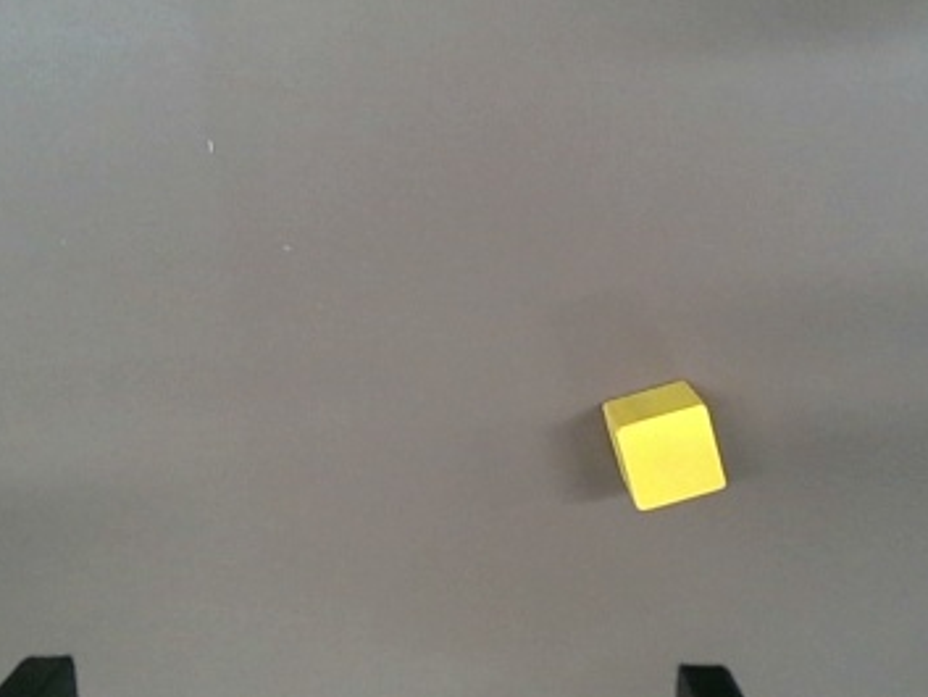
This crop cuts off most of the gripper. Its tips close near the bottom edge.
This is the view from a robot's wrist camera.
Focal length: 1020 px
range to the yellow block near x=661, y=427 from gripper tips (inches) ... 15.0
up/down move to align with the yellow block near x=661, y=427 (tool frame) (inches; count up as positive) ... -1.5
